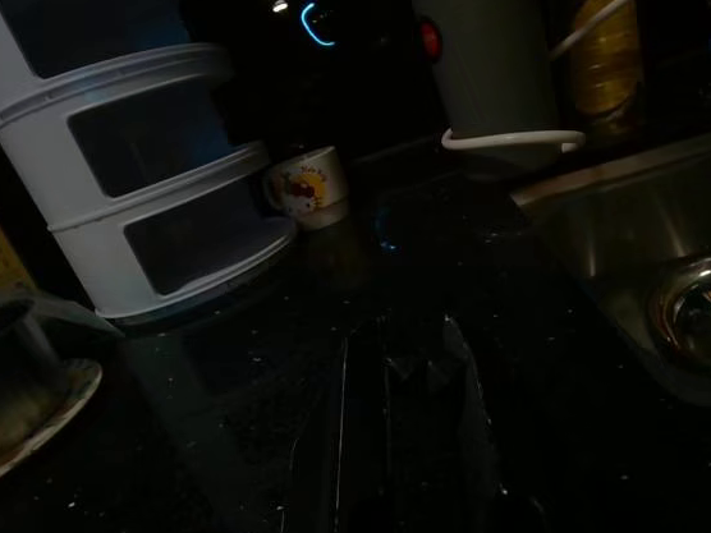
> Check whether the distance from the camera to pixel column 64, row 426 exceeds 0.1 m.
Yep.
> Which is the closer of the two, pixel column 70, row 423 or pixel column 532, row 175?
Pixel column 70, row 423.
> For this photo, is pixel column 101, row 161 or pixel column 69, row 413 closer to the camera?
Pixel column 69, row 413.
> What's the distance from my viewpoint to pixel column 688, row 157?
Around 0.503 m.
